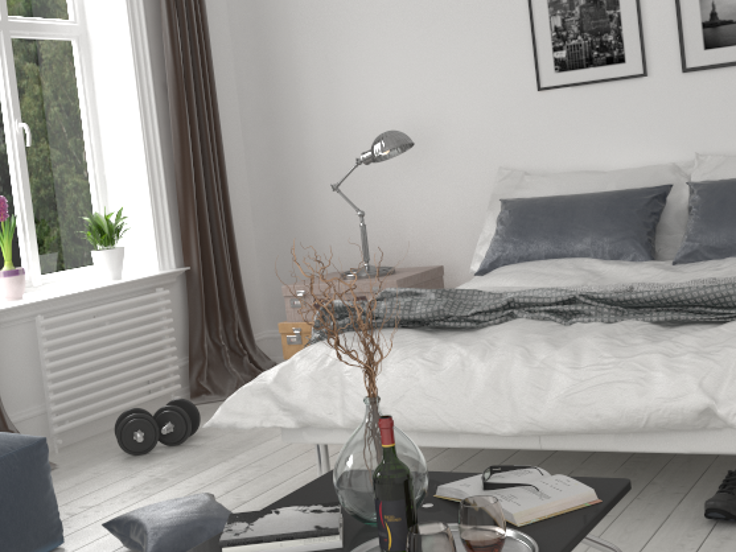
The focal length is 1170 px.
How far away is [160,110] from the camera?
6017 mm

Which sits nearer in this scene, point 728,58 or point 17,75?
point 728,58

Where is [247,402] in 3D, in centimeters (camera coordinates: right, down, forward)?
(-40, 42, 393)

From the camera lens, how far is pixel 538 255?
514 cm

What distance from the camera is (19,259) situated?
561 centimetres

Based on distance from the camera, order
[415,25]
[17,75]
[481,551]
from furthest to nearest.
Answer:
[415,25]
[17,75]
[481,551]

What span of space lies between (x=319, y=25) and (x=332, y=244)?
1199 mm

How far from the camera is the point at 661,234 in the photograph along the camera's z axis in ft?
17.0

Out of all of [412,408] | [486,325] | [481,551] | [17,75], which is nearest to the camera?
[481,551]

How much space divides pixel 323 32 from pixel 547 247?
1.97 m

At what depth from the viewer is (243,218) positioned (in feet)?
21.7

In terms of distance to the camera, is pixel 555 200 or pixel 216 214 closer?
pixel 555 200

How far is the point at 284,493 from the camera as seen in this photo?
414cm

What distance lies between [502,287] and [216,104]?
2231mm

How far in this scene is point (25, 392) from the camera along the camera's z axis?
5.14 meters

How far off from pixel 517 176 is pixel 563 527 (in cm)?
339

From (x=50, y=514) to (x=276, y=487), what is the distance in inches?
32.9

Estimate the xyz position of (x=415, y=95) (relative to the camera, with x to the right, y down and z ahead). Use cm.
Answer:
(25, -94, 608)

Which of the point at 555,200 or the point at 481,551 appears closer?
the point at 481,551

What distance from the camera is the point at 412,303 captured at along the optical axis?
4.15 metres

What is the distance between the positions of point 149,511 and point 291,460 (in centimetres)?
101

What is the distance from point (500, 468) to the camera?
110 inches

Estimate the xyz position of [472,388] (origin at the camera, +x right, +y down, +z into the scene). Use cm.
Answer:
(31, 34, 356)
